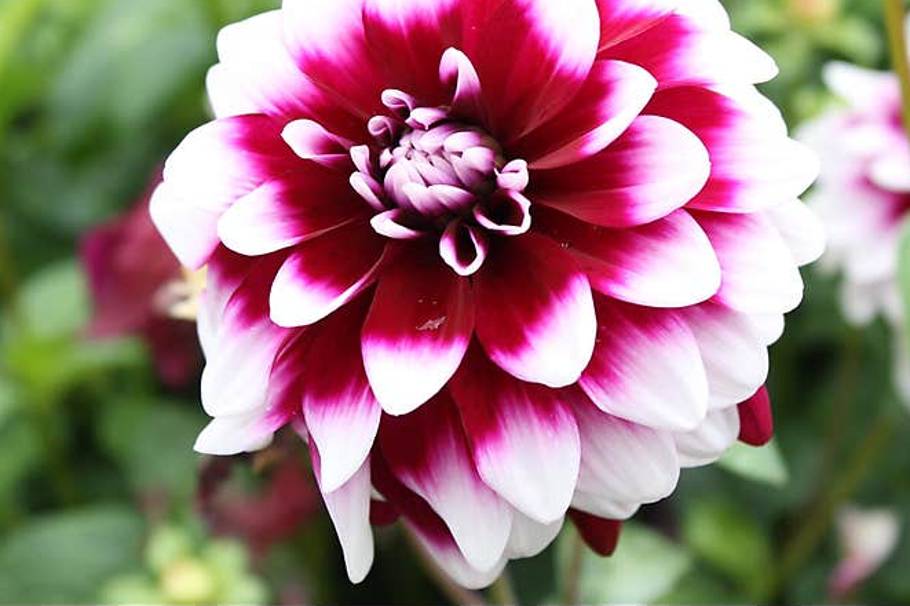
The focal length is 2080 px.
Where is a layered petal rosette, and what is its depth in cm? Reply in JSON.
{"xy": [488, 225], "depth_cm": 31.8}
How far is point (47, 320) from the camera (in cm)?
53.1
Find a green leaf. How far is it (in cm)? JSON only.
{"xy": [50, 561], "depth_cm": 49.3}
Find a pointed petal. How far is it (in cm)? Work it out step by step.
Position in the image: (642, 258)
Edge pixels: (537, 226), (719, 276)
Apparent size = sqrt((719 - 537)^2 + (276 - 226)^2) = 189 px
Real size: about 2.8 cm
Distance from the camera = focal length * real size / apparent size = 2080 * 2.8 / 189 = 30.8 cm
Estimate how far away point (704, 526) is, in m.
0.499
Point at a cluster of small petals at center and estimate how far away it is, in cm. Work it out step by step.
Position in the image: (439, 182)
Edge pixels: (368, 131), (514, 234)
Apparent size = sqrt((514 - 368)^2 + (234 - 131)^2) = 179 px
Real size: about 2.8 cm
Distance from the camera = focal length * real size / apparent size = 2080 * 2.8 / 179 = 32.5 cm
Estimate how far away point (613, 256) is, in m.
0.317
